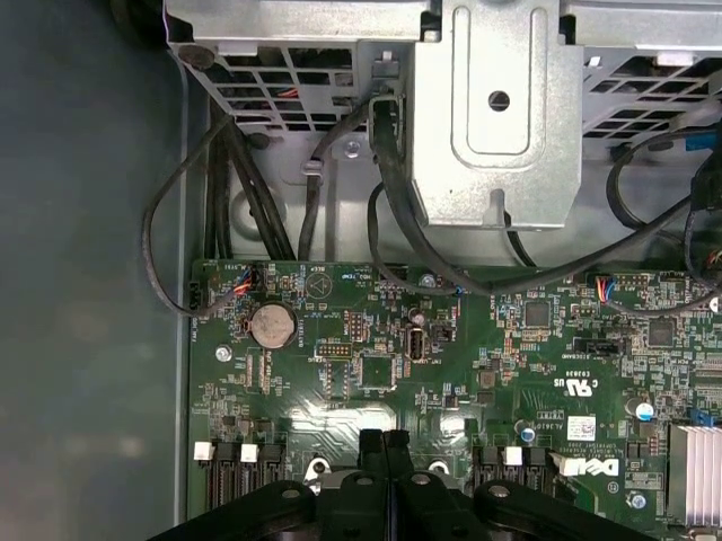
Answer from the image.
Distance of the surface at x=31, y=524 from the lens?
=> about 0.113 metres
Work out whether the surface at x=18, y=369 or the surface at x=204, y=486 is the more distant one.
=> the surface at x=204, y=486
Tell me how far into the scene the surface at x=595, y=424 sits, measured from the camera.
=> about 0.208 metres
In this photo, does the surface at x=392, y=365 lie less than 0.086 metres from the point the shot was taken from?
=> no
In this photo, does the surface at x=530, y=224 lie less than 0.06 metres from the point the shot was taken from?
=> no
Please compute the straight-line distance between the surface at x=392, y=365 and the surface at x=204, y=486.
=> about 0.105 metres
